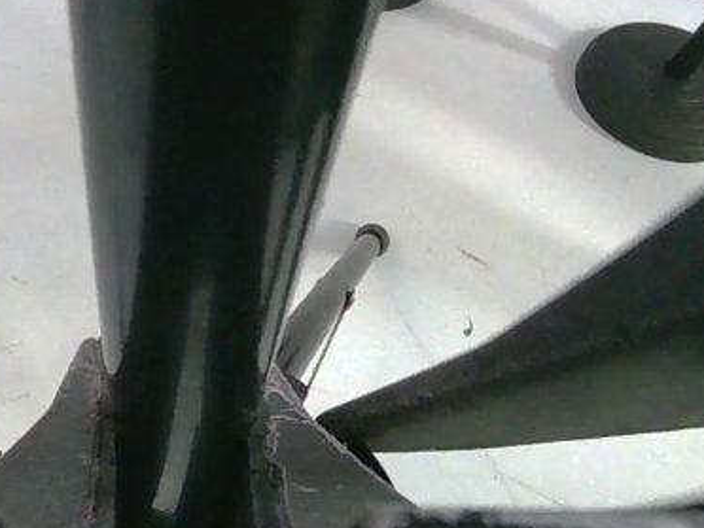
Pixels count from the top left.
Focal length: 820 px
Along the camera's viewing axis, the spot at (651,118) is 55.1 centimeters out.
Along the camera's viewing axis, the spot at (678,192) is 53.6 centimeters out.
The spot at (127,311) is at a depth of 7.8 centimeters.
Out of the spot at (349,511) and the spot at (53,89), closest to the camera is the spot at (349,511).
